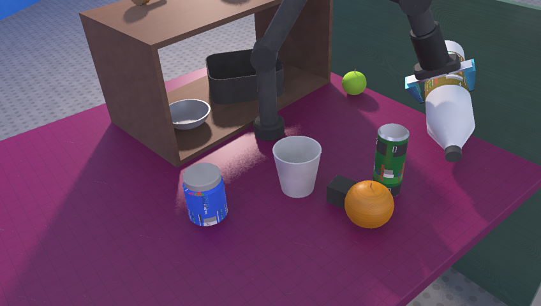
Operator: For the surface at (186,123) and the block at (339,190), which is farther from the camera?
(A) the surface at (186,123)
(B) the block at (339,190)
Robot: (A) the surface at (186,123)
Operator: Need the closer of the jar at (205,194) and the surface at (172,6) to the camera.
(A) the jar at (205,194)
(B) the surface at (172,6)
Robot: (A) the jar at (205,194)
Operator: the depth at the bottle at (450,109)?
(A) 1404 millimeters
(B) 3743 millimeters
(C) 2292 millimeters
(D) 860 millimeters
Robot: (D) 860 millimeters
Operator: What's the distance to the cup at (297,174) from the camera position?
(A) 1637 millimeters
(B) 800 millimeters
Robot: (B) 800 millimeters
